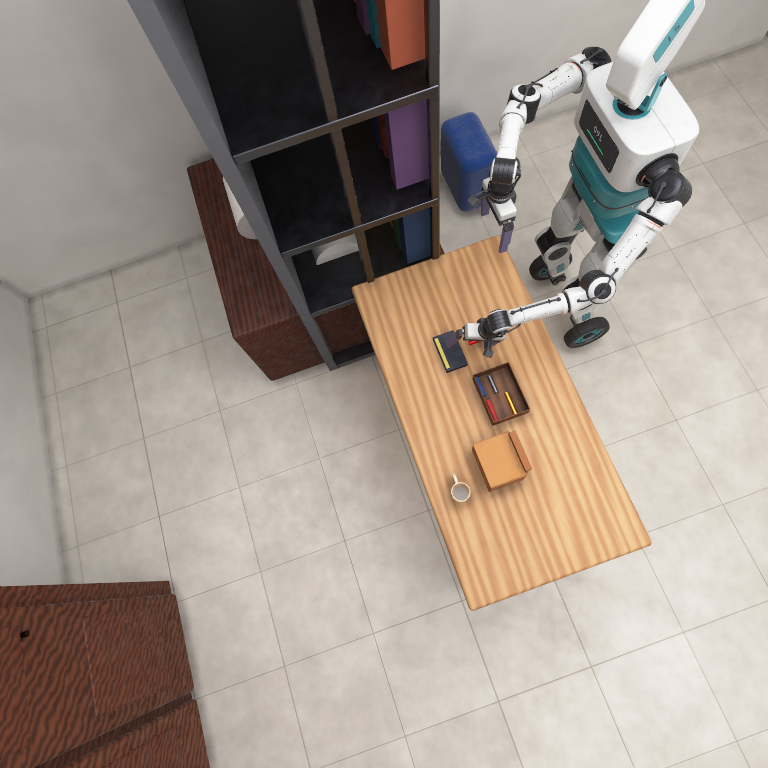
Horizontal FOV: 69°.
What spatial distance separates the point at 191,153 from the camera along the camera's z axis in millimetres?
2552

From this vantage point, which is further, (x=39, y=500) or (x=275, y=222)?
(x=39, y=500)

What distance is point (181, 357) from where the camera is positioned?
2.857m

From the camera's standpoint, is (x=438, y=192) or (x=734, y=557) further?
(x=734, y=557)

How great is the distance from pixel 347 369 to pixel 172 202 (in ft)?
3.999

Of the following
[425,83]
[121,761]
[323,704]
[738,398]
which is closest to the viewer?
[425,83]

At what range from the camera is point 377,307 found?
204.1cm

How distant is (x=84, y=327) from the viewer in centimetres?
297.0

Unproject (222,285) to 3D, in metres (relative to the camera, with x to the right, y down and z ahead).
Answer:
(-0.681, -0.415, 2.332)

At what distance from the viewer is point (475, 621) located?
2.329 metres

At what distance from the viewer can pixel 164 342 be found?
113.96 inches

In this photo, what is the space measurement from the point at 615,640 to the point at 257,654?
1494 mm

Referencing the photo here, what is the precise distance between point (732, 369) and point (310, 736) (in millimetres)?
2455

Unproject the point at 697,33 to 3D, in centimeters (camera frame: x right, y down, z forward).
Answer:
(166.2, -185.8, 293.3)

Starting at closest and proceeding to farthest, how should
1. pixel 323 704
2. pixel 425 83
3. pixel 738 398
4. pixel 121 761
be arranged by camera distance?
pixel 425 83 < pixel 121 761 < pixel 323 704 < pixel 738 398

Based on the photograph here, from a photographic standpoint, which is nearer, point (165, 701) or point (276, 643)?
point (165, 701)

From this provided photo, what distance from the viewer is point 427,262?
6.828ft

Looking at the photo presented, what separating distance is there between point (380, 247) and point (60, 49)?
1.327 meters

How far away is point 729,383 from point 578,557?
1.411 m

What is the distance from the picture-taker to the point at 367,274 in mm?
2018

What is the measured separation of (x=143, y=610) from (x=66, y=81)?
2019mm

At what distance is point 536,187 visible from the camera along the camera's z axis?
2.984m

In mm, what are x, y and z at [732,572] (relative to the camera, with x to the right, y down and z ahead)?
(1447, 782, 2296)
